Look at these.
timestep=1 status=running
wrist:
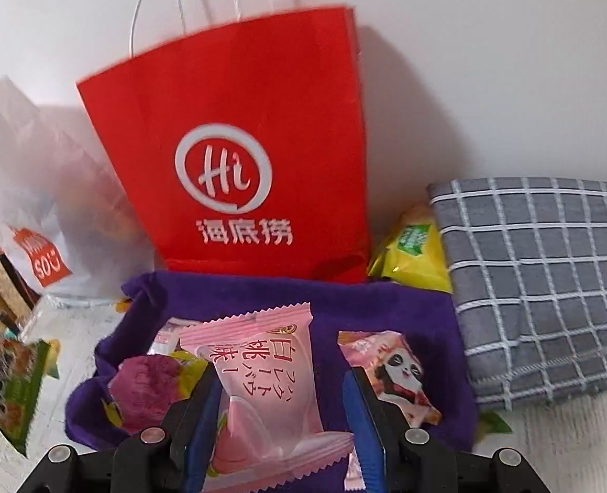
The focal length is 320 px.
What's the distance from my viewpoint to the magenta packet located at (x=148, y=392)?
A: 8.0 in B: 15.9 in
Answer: A: 8.0 in
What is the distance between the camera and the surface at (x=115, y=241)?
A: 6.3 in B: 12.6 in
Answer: B: 12.6 in
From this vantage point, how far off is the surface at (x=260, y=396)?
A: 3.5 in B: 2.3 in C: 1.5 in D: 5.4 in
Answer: A: 3.5 in
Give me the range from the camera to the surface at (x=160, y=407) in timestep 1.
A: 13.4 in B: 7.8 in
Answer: B: 7.8 in
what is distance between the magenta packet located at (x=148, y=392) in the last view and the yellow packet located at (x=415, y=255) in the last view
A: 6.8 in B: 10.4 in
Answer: B: 10.4 in
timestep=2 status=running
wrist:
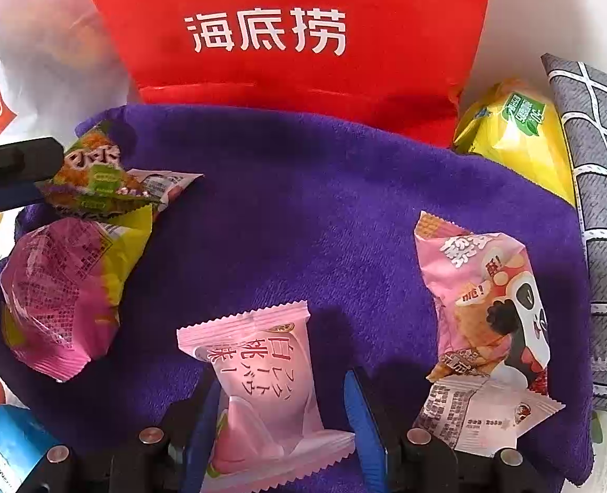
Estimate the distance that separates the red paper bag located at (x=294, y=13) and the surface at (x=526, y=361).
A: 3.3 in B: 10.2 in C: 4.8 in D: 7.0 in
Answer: D: 7.0 in
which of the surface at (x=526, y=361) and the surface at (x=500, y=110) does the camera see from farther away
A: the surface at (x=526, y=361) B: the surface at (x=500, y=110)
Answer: B: the surface at (x=500, y=110)
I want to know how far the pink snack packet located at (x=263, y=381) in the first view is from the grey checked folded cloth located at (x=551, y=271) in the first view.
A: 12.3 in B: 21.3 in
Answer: A: 12.3 in
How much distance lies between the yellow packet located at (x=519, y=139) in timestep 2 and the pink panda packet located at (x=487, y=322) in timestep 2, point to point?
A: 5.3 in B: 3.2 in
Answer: A: 5.3 in
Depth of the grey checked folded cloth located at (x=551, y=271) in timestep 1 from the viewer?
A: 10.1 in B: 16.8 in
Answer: A: 10.1 in
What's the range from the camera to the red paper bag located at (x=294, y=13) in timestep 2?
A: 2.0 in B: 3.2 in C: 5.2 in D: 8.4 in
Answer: C: 5.2 in
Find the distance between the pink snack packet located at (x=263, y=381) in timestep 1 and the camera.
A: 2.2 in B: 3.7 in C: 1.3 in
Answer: B: 3.7 in
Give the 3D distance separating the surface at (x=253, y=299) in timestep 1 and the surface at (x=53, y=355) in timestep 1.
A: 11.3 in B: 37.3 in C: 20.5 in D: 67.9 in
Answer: A: 11.3 in
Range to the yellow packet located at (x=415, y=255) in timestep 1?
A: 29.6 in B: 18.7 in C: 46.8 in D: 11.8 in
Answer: D: 11.8 in
